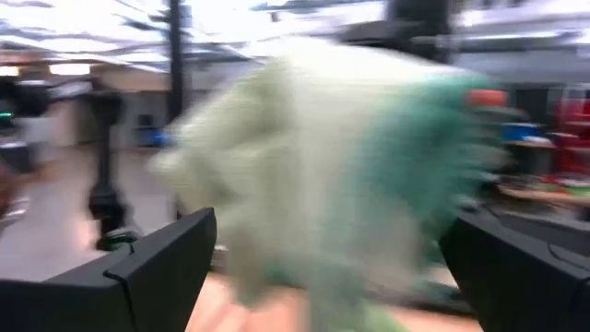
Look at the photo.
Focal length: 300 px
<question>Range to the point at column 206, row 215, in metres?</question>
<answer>I'd estimate 0.097m.</answer>
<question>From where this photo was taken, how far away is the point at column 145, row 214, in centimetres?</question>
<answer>It's about 336.7cm away.</answer>
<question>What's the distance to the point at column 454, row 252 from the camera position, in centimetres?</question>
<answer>9.6cm.</answer>
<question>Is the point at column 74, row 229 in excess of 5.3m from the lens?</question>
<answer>No</answer>
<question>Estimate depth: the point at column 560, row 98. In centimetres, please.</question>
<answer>Roughly 355.6cm from the viewpoint.</answer>
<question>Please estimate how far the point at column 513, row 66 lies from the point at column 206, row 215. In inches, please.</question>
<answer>About 196.5in, straight-line.</answer>
